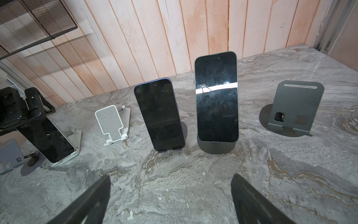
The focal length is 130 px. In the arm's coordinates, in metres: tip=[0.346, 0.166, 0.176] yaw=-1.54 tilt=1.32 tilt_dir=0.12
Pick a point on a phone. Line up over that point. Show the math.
Phone: pixel (48, 141)
Spot straight below the gripper: (200, 221)
Error right in the picture ≈ -0.374 m
Error up in the picture ≈ 0.168 m
Picture right, in the arm's axes = (cos(yaw), sin(yaw)) = (cos(-1.54), sin(-1.54)) = (0.031, -1.000)
Picture up, in the arm's axes = (-sin(yaw), cos(yaw)) = (1.000, 0.031)
Move = error right · picture right + error up · picture up = -0.374 · (0.031, -1.000) + 0.168 · (1.000, 0.031) = (0.156, 0.379) m
Target = tip + move = (0.346, 0.166) + (0.156, 0.379) = (0.502, 0.545) m
Length of the move = √(0.156² + 0.379²) = 0.410 m
Lined up to begin with (within 0.02 m)? 0.410 ≥ 0.02, so no
